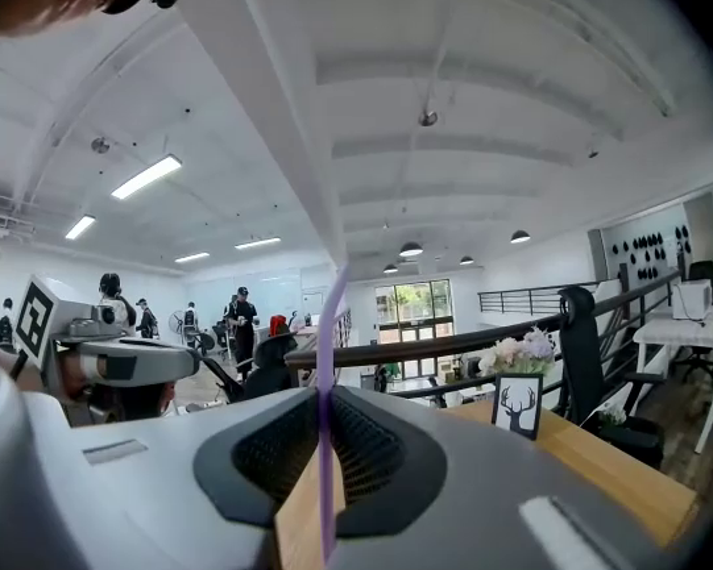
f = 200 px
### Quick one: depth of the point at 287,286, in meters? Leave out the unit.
5.64

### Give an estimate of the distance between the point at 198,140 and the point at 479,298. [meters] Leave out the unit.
9.59

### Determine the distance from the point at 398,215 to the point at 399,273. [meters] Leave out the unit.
2.61

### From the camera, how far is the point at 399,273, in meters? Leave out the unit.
7.75

